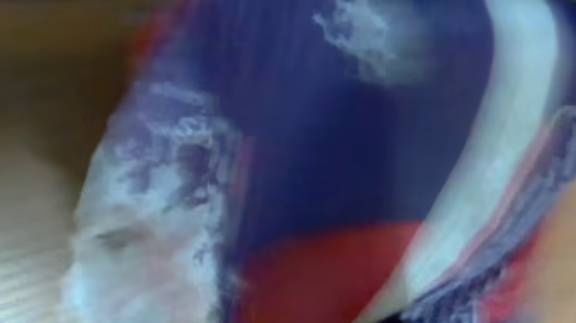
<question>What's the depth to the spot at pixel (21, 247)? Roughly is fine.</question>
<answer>Roughly 15 cm.</answer>
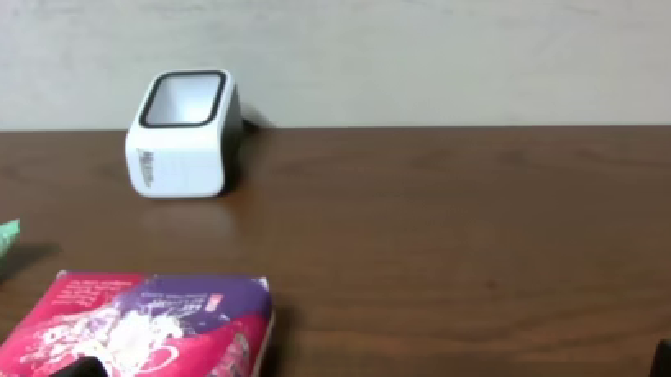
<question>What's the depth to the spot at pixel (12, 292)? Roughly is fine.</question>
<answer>Roughly 40 cm.</answer>
